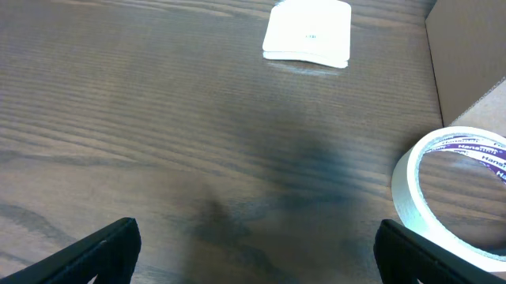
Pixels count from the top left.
Give the along-axis distance from the fingertip plane to the tape roll at (x=473, y=142). Measure in centimetres. Return JSON.
=> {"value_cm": 9.0}
In which direction and by how much should the end effector translate sideways to align with the tape roll at (x=473, y=142) in centimetres? Return JSON. Count right as positive.
=> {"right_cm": 15.4}
